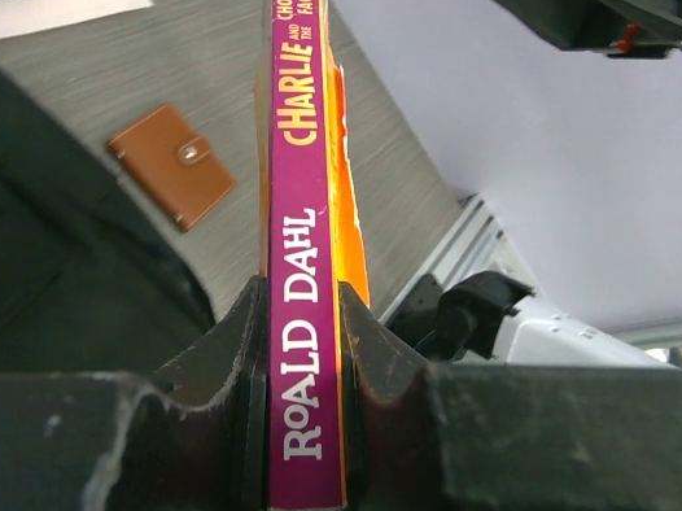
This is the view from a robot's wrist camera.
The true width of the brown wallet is 0.10 m.
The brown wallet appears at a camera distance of 0.46 m.
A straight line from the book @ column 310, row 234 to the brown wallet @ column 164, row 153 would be 0.40 m long.
